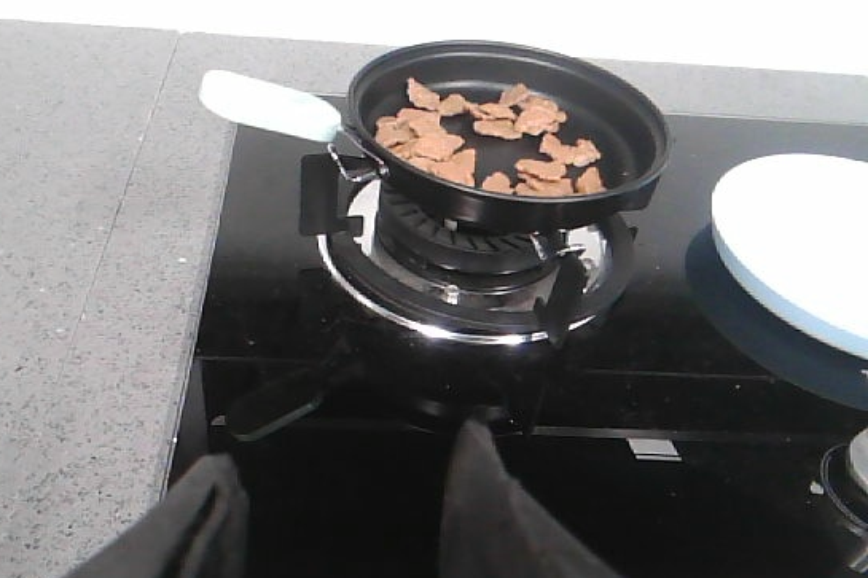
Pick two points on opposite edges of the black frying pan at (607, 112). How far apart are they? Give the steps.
Real size ~ 21.3 cm
Edges: (205, 78), (661, 169)
Apparent size = sqrt((661 - 205)**2 + (169 - 78)**2) = 465 px
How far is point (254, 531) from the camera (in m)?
0.315
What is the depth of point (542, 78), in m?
0.455
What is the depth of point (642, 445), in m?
0.360
